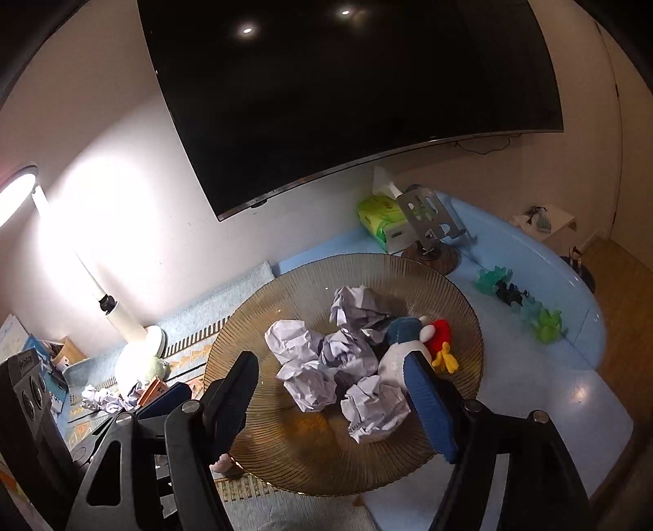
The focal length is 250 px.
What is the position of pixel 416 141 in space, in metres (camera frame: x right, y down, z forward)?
(0.139, -0.235, 0.332)

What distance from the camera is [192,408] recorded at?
0.067 metres

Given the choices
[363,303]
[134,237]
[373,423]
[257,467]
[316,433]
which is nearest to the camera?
[257,467]

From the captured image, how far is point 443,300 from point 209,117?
1.153 feet

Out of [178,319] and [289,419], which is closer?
[289,419]

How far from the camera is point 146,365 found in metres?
0.327

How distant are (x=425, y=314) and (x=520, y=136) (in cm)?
68.4

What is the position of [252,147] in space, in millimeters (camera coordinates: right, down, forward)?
(-100, -184, 278)

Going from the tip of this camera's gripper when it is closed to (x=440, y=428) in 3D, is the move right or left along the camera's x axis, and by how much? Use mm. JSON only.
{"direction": "right", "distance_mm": 35}

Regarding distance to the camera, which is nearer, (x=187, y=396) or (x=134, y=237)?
(x=187, y=396)

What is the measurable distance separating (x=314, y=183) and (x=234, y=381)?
0.420 metres

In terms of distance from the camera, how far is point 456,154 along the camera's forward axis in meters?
0.459

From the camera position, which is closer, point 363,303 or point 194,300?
point 363,303

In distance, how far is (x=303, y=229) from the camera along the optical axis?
1.565ft

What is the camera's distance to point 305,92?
254mm

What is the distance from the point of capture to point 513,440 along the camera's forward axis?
2.10 inches

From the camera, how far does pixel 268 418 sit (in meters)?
0.228

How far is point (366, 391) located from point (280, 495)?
0.138 m

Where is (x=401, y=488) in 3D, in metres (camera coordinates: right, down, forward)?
(0.062, 0.171, 0.159)

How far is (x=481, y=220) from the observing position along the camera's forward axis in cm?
28.8

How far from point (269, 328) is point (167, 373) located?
230mm

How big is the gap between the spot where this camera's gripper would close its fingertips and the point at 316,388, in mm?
94

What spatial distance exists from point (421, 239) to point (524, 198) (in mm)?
635

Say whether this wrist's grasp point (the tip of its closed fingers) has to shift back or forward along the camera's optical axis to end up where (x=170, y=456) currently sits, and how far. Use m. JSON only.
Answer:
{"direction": "back", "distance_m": 0.083}

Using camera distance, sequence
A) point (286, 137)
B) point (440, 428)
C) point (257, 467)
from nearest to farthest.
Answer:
1. point (440, 428)
2. point (257, 467)
3. point (286, 137)

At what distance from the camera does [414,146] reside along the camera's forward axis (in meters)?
0.336

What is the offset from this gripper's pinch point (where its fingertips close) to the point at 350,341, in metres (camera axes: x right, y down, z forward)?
(0.019, 0.014, 0.109)
